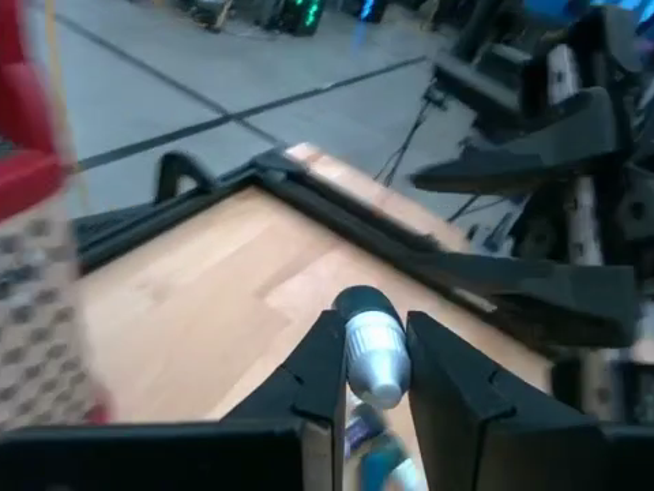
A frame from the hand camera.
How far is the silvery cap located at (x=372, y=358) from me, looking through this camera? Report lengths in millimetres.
93
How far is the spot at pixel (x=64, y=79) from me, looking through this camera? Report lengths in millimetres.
2353
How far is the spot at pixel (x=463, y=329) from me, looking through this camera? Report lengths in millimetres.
480
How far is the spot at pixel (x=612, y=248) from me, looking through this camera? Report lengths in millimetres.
182
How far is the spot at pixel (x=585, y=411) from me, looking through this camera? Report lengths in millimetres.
187
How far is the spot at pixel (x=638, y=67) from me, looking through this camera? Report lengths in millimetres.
184
